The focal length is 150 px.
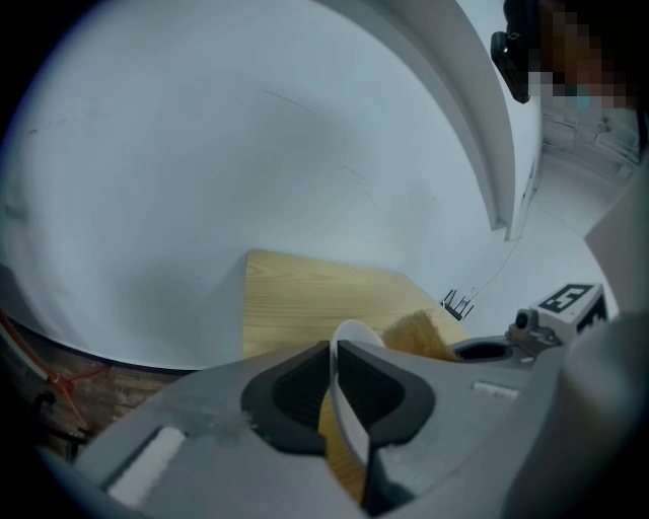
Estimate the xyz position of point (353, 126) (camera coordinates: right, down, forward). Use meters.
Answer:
(0.054, -0.282, 0.251)

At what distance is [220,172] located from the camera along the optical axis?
214mm

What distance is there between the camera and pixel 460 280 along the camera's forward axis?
3.727 ft

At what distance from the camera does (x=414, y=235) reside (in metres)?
0.514

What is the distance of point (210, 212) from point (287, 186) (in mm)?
158

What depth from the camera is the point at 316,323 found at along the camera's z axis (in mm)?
216

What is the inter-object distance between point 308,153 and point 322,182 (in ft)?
0.218

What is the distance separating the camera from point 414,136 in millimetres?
304

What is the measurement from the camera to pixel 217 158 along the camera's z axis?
7.83 inches

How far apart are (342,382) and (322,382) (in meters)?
0.014

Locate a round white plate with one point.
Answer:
(351, 429)

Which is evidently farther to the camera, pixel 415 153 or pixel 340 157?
pixel 415 153

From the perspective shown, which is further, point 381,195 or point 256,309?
point 381,195

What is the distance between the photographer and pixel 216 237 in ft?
0.884

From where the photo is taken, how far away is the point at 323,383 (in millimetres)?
94

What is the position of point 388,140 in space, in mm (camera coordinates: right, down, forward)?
(146, -291, 292)

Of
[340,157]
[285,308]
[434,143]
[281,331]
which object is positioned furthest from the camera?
[434,143]

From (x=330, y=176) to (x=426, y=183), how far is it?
1.107 ft
